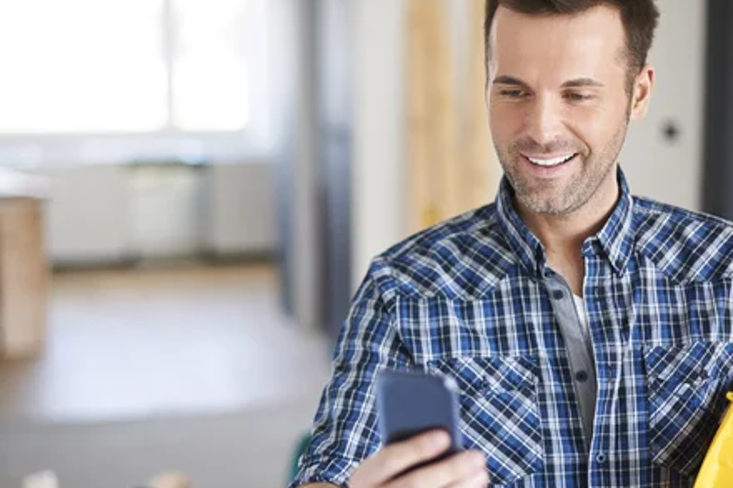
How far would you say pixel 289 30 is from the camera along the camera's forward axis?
6728mm

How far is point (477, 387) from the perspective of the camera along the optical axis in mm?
1511

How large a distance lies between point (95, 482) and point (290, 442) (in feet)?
2.76

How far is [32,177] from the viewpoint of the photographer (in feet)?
28.4

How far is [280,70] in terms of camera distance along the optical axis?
7.07m

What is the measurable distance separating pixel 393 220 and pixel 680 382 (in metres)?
3.80

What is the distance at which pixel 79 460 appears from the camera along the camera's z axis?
4.76m

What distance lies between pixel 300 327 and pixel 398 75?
2.28 meters

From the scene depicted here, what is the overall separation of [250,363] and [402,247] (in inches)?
185

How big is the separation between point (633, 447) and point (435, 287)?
0.31 meters

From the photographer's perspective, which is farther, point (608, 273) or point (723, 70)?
point (723, 70)

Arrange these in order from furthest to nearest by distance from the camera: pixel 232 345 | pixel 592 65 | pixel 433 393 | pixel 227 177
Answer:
pixel 227 177 → pixel 232 345 → pixel 592 65 → pixel 433 393

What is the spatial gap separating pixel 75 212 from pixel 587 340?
7.80 meters

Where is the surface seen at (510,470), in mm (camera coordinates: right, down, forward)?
(172, 271, 1478)

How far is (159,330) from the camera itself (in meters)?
7.03

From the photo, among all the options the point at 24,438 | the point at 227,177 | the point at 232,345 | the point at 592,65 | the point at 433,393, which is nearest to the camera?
the point at 433,393

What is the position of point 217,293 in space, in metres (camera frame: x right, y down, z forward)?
(-0.98, 0.33, 8.15)

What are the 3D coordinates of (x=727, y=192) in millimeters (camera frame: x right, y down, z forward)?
(1635, -234, 5636)

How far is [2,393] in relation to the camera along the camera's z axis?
5657mm

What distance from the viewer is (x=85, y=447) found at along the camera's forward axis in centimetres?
493

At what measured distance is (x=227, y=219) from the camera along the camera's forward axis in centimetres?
918

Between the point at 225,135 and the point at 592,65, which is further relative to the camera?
the point at 225,135

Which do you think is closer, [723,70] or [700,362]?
[700,362]
